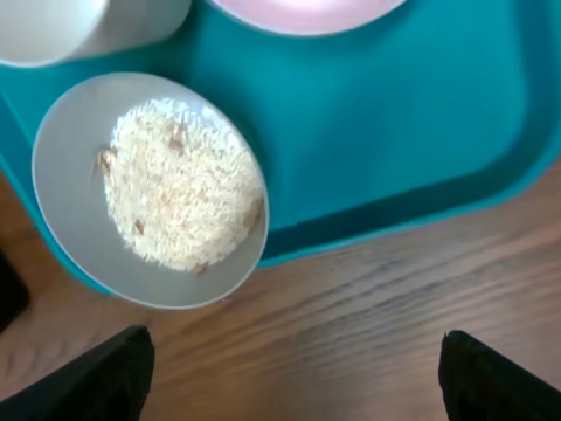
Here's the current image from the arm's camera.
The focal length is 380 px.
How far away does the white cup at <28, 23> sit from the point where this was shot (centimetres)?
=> Approximately 12.9 centimeters.
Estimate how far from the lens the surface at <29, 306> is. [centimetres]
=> Approximately 30.0 centimeters.
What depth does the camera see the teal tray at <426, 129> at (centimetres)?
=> Approximately 19.0 centimeters.
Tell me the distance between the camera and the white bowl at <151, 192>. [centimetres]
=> Approximately 21.7 centimeters.
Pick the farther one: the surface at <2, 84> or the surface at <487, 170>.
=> The surface at <2, 84>.
